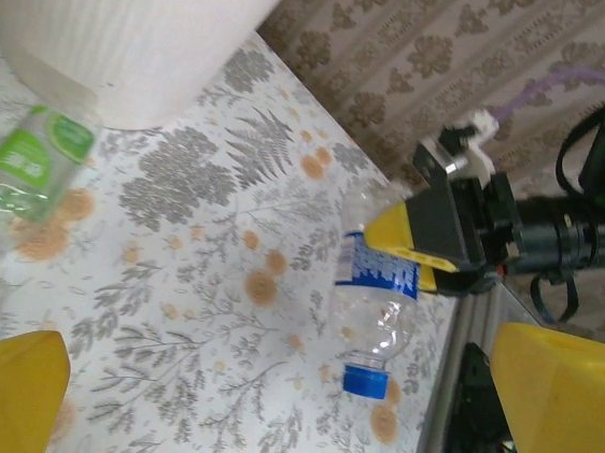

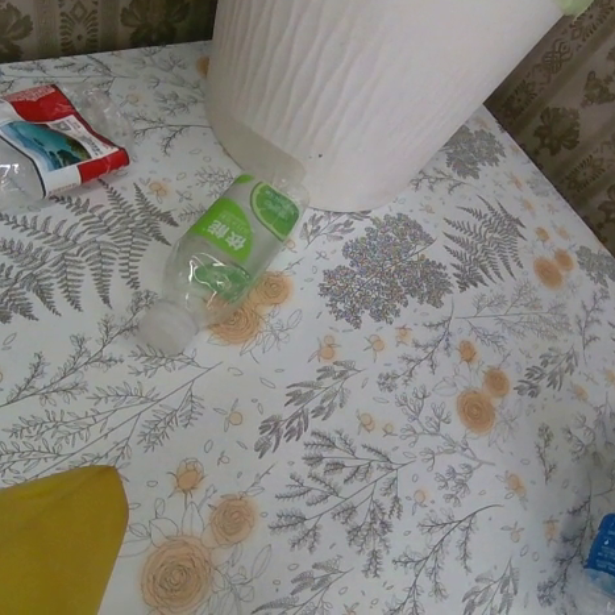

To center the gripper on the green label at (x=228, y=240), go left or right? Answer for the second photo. The green label at (x=228, y=240) is positioned to the gripper's left.
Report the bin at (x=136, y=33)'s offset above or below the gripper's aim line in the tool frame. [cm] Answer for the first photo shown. According to the wrist camera, the bin at (x=136, y=33) sits relative to the claw's center line at 4.3 cm up.
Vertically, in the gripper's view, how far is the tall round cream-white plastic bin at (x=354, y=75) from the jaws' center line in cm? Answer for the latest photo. According to the wrist camera, the tall round cream-white plastic bin at (x=354, y=75) sits relative to the claw's center line at 5.7 cm up.
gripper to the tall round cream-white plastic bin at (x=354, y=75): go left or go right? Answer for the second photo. To center on the tall round cream-white plastic bin at (x=354, y=75), the arm must translate left.
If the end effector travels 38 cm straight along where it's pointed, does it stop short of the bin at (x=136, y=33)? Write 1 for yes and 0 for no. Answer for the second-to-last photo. 0
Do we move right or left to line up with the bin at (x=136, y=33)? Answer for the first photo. Aligning the TCP with the bin at (x=136, y=33) requires a shift to the left.
